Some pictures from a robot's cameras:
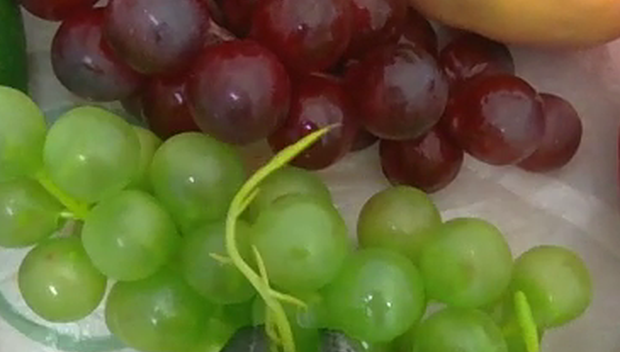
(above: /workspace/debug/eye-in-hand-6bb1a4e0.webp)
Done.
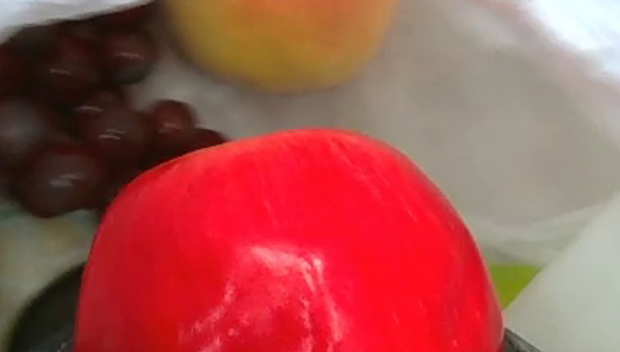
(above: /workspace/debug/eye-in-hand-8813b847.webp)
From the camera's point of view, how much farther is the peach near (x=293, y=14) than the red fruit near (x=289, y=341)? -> 0.140 metres
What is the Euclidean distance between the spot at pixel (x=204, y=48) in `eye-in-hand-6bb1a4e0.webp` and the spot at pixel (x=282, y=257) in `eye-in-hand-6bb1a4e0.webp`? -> 0.045 metres
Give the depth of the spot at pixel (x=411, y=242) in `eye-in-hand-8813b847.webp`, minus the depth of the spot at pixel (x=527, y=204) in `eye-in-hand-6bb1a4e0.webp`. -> -0.081 metres
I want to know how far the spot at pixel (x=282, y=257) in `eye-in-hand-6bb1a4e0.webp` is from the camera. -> 0.140 metres
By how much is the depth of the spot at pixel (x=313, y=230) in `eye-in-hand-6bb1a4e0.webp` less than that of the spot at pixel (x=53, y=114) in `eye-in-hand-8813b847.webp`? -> 0.091 metres
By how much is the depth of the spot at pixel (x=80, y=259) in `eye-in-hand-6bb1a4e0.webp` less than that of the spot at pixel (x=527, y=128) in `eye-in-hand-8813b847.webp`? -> 0.130 metres
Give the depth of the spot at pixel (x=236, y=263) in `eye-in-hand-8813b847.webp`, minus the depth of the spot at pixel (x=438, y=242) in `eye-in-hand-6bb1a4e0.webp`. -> -0.054 metres
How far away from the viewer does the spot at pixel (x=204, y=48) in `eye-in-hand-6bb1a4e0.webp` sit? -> 0.150 metres
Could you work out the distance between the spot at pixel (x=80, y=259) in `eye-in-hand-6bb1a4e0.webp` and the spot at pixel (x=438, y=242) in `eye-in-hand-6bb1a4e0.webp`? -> 0.075 metres
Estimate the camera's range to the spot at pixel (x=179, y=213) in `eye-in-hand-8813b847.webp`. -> 0.105 metres
